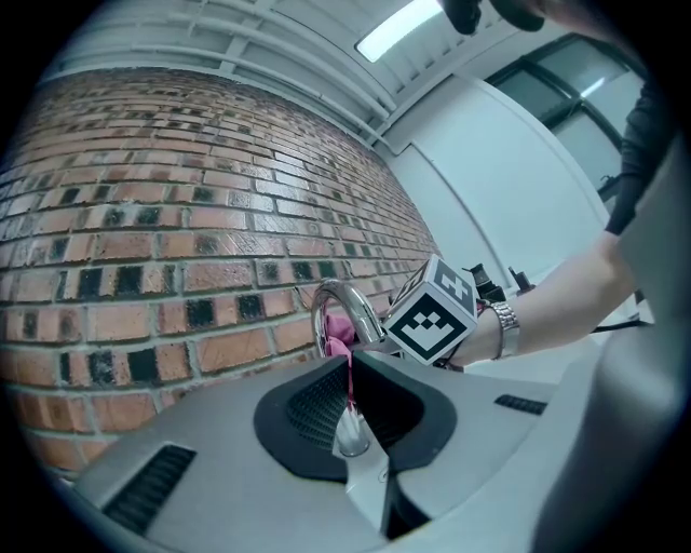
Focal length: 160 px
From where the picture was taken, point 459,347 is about 147 mm away.
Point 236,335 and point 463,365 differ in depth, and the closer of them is point 463,365.
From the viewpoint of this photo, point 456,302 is 120 mm away.
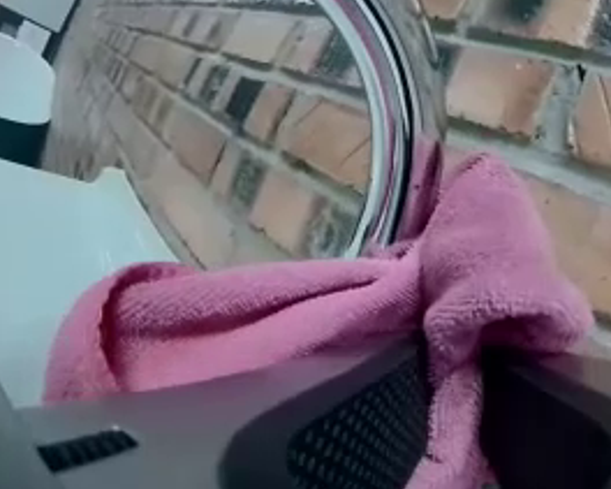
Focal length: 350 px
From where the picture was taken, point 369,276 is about 109 mm away.
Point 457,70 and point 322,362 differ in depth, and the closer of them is point 322,362.
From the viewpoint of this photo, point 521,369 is 75 mm away.
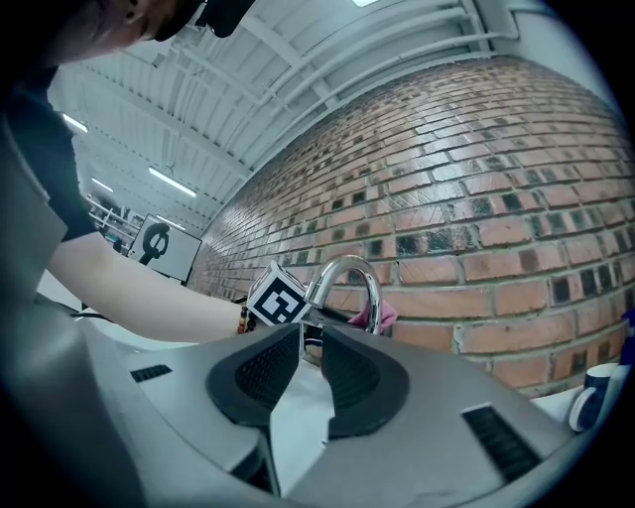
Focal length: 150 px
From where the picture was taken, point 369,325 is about 210 mm away.
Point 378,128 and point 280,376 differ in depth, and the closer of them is point 280,376.
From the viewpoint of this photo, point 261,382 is 63 mm away.
